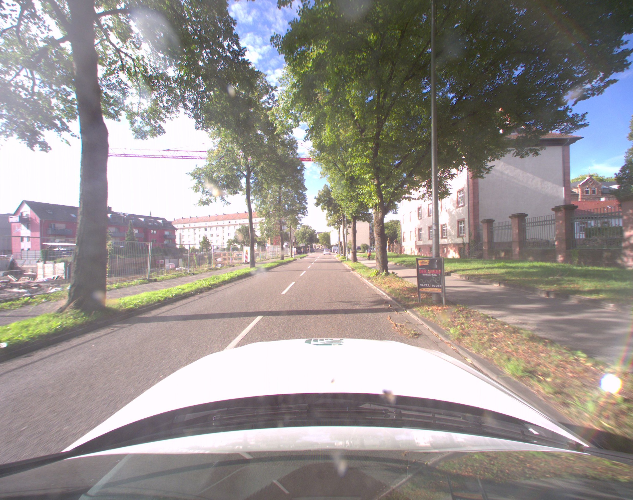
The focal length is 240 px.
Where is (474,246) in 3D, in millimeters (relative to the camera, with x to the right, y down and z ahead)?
(15468, -195, 23805)

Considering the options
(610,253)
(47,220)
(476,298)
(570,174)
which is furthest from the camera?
(47,220)

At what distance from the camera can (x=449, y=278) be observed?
10.3 m

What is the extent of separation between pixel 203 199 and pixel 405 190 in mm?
13576

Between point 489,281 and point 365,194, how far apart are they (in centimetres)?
679

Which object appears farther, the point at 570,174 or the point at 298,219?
the point at 298,219

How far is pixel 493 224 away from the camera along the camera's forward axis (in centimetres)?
2372

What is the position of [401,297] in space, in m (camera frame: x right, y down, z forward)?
(2.32, 1.38, 6.81)

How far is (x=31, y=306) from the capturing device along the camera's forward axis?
257 inches

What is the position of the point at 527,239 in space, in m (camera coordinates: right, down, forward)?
(17.74, -0.78, 20.34)

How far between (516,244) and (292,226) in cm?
2843

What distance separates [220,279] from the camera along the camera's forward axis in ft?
39.4

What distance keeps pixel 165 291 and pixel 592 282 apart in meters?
13.8

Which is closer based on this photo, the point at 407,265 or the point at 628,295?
the point at 628,295

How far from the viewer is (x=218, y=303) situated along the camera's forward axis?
725cm

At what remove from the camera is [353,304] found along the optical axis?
21.7ft

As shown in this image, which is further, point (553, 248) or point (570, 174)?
point (570, 174)

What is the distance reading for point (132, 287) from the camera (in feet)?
33.0

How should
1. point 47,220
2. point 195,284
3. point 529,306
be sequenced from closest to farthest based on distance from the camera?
point 529,306
point 195,284
point 47,220

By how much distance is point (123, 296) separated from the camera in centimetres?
784

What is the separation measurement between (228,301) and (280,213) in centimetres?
2643

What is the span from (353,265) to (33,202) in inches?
3062

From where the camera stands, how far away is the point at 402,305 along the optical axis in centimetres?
606
